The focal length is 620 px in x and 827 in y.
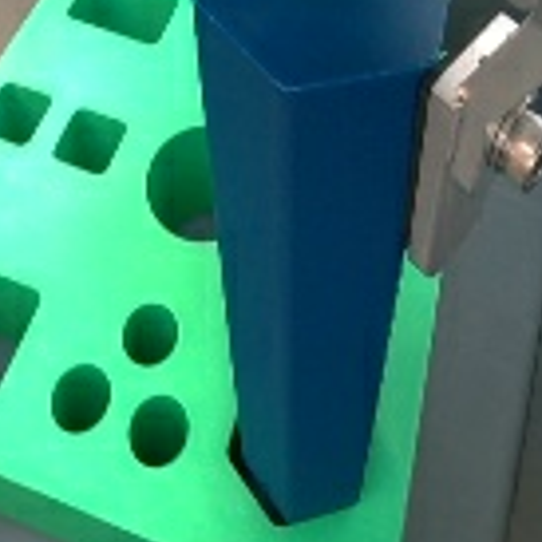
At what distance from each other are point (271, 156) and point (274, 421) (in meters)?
0.08

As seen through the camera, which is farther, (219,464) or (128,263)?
(128,263)

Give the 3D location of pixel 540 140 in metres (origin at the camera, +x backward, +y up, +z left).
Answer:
(-0.107, 0.018, -0.048)

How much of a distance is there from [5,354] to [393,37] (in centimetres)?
24.6

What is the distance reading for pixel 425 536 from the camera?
0.27 m

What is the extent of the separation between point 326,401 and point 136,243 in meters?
0.13

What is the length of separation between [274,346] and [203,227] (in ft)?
0.60

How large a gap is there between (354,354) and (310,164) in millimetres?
57

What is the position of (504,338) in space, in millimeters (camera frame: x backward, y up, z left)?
(-312, -26, -121)

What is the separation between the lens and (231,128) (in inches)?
5.06

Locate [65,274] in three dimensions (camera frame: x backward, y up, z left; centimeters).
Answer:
(-26.3, -0.1, 8.5)

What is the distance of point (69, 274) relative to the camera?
0.864ft

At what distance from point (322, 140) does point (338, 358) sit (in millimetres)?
61

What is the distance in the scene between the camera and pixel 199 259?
0.879ft

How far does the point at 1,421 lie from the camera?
23.5cm

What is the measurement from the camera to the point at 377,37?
0.368 ft

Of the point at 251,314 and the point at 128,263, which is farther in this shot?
the point at 128,263

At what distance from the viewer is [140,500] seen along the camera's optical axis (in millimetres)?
223

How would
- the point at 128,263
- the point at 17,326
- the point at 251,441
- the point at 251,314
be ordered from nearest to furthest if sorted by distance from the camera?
the point at 251,314
the point at 251,441
the point at 128,263
the point at 17,326

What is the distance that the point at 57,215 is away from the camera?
0.906 feet

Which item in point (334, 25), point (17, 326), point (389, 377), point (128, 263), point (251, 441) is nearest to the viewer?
point (334, 25)

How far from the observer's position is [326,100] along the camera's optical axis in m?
0.11

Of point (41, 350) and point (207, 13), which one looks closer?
point (207, 13)
